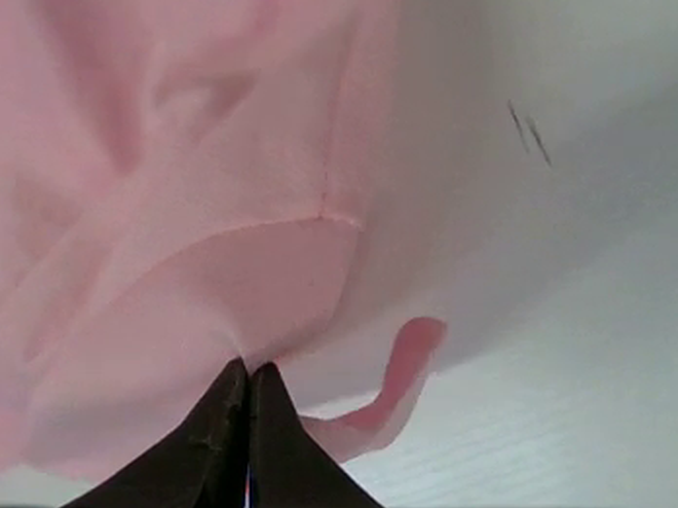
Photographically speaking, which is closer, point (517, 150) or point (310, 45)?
point (310, 45)

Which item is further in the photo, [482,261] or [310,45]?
[482,261]

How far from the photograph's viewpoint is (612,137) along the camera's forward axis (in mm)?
248

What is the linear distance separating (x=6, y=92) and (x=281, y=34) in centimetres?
7.7

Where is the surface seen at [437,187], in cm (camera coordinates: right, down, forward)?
(3.3, -2.2, 26.3)

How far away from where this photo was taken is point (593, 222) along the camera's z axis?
0.835 ft

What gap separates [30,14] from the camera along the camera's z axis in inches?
7.54

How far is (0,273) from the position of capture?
21.1 centimetres

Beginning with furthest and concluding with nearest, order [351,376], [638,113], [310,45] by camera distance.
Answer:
[351,376]
[638,113]
[310,45]

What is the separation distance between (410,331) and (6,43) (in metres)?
0.160

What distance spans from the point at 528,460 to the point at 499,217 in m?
0.088

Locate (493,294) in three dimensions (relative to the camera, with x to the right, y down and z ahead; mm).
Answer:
(53, 14, 266)

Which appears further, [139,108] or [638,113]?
[638,113]

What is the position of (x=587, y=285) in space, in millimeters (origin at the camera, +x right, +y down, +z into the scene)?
(82, 10, 258)

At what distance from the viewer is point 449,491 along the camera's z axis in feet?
0.927

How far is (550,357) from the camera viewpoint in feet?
0.871

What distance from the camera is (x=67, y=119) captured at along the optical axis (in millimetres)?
195

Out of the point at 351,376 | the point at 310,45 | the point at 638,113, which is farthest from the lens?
the point at 351,376

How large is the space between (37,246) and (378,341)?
0.407 ft

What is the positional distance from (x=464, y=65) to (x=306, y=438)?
0.180m

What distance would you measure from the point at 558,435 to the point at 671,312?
0.185 ft

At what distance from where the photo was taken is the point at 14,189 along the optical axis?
20.4cm

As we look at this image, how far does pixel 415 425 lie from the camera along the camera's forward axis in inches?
11.05
